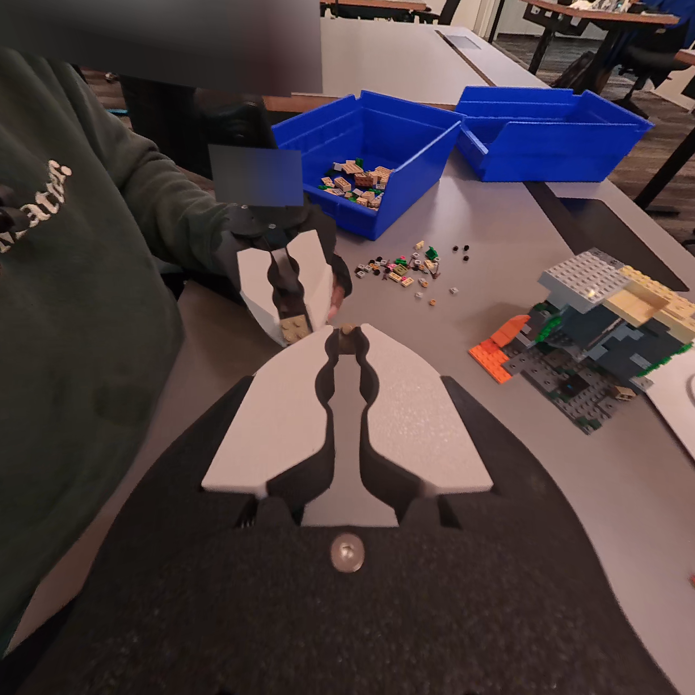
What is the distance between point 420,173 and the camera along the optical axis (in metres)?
0.452

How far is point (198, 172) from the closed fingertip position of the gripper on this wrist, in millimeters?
1377

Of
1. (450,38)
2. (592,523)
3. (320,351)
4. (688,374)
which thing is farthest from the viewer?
(450,38)

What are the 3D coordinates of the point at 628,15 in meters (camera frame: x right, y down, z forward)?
(1.994, -2.351, 2.066)

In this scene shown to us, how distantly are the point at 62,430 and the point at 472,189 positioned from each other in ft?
2.201

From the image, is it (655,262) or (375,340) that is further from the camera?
(655,262)

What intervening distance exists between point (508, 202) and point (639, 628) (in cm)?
57.6

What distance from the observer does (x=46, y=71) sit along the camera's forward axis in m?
0.222

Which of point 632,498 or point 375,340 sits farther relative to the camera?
point 632,498

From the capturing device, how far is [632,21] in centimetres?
213.1

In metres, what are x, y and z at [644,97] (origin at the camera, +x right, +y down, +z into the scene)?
(3.784, -3.188, 3.720)

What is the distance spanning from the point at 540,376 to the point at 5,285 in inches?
17.07

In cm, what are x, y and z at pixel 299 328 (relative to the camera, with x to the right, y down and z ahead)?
(-3.1, -1.2, 18.6)

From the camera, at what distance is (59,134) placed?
8.50 inches

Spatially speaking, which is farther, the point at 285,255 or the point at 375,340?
the point at 285,255

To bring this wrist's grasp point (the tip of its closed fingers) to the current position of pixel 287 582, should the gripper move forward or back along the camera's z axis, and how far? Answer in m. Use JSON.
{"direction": "back", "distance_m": 0.098}

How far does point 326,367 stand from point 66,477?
237 millimetres

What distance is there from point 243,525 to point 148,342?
0.271 meters

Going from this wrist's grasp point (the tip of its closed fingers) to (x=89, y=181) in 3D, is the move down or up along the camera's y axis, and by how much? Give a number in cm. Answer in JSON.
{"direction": "up", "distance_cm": 12.5}

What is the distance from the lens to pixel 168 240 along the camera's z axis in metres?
0.341

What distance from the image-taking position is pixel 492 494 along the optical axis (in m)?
0.062

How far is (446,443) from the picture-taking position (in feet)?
0.240

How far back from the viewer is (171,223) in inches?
13.24

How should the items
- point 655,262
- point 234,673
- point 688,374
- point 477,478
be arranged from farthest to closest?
point 655,262 > point 688,374 > point 477,478 > point 234,673

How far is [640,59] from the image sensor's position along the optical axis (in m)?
2.532

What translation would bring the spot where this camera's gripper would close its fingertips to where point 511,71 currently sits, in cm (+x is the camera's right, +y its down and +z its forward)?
(50.2, -83.6, 74.8)

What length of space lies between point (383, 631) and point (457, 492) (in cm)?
3.0
